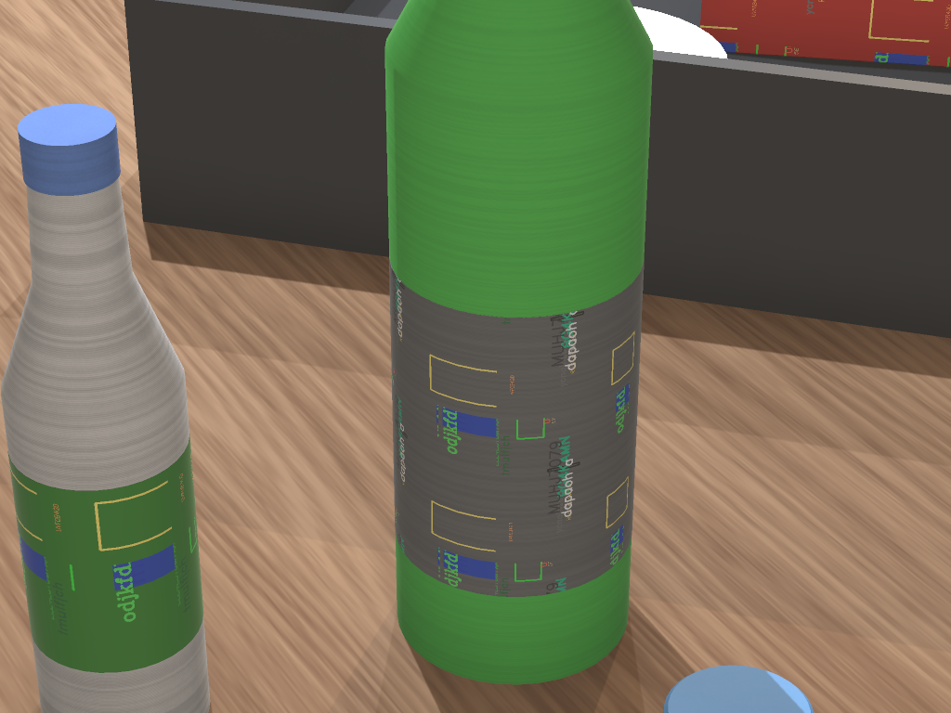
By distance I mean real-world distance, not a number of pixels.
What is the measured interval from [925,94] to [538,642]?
1.054 ft

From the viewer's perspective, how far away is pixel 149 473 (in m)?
0.741

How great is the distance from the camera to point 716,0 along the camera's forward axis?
1.294 metres

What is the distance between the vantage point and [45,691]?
2.606 feet

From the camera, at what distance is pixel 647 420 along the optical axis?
0.983m

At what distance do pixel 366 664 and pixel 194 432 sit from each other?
175 mm

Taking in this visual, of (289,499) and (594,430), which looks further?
(289,499)

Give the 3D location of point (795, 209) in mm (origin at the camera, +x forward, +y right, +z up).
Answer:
(1032, 145, 67)

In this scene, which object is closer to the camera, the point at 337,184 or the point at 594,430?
the point at 594,430

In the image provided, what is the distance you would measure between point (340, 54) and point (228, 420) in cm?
18.9

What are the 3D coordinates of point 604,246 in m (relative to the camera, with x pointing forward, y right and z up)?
(0.749, 0.042, 0.036)

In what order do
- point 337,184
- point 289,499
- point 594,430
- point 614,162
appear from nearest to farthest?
point 614,162 → point 594,430 → point 289,499 → point 337,184

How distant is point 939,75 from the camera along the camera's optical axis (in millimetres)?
1282

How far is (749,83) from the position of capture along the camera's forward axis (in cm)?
100.7

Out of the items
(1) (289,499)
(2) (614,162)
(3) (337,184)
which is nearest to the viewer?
(2) (614,162)

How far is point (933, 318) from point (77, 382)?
463 millimetres

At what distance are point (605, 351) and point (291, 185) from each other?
367 millimetres

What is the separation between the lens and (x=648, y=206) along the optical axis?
1.053 m

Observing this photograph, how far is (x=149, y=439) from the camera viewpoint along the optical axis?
73.5 centimetres

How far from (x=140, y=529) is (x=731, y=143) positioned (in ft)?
1.269

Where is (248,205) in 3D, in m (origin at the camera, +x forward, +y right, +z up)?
(1.116, -0.111, 0.074)

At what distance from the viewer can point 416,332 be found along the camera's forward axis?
77.3cm
